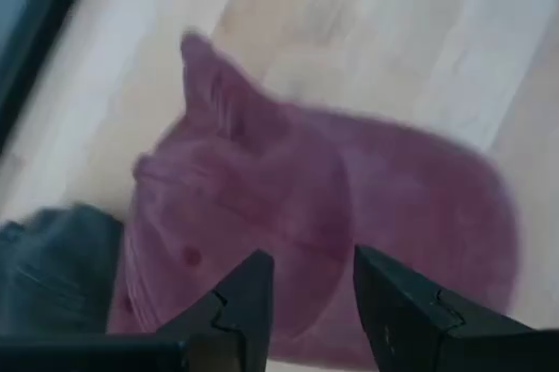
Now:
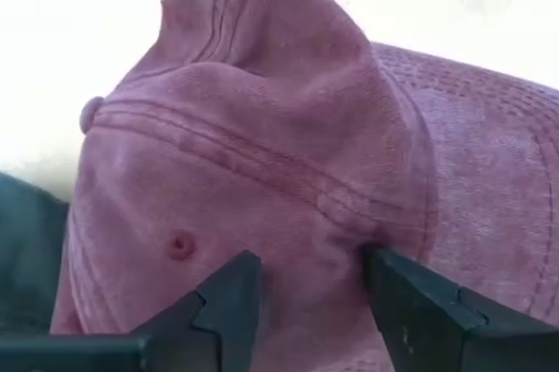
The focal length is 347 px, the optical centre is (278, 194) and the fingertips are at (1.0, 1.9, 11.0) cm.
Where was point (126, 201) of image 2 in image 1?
[162, 226]
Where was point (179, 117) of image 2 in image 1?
[194, 173]
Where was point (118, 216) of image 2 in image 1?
[156, 236]
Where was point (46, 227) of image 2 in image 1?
[110, 237]
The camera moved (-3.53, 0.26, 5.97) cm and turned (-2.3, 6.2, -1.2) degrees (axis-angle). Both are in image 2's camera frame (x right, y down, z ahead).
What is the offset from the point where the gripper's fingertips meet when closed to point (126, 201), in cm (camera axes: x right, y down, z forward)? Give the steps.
Same point in image 1: (162, 226)
Lens distortion: small
Corrected for the turn = (162, 226) rotated by (2.3, -6.2, 1.2) degrees = (118, 210)
Disparity in y = 210 − 201 = 9 px, too small to triangulate
Depth by eye ≈ 10.9 cm
Right of the camera = (x − centre x) × depth / focal length = (126 − 278) × 10.9 / 347 = -4.8 cm
Down from the camera = (y − centre y) × depth / focal length = (201 − 194) × 10.9 / 347 = 0.2 cm
Offset = (right, down, depth) − fingertips = (-4.8, 0.2, 10.9) − (1.0, 1.9, 11.0) = (-5.8, -1.7, -0.1) cm
Between the fingers? no
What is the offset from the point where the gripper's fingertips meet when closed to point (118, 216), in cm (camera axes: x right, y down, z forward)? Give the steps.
Same point in image 1: (156, 236)
Lens distortion: small
Corrected for the turn = (156, 236) rotated by (2.3, -6.2, 1.2) degrees = (112, 220)
Disparity in x = 112 − 118 = -6 px, too small to triangulate
Depth by eye ≈ 11.1 cm
Right of the camera = (x − centre x) × depth / focal length = (118 − 278) × 11.1 / 347 = -5.1 cm
Down from the camera = (y − centre y) × depth / focal length = (216 − 194) × 11.1 / 347 = 0.7 cm
Offset = (right, down, depth) − fingertips = (-5.1, 0.7, 11.1) − (1.0, 1.9, 11.0) = (-6.1, -1.2, 0.1) cm
Between the fingers? no
